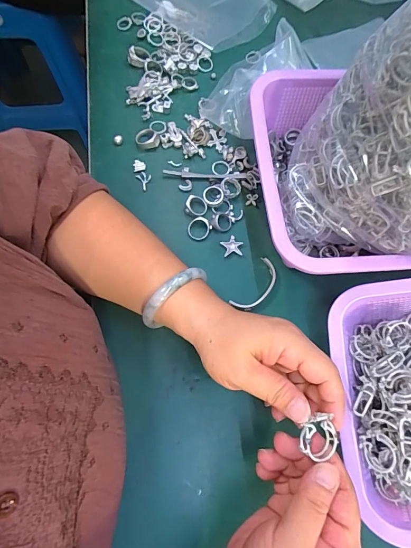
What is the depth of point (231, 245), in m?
0.365
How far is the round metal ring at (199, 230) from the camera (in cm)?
36.9
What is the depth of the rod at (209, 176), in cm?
39.5
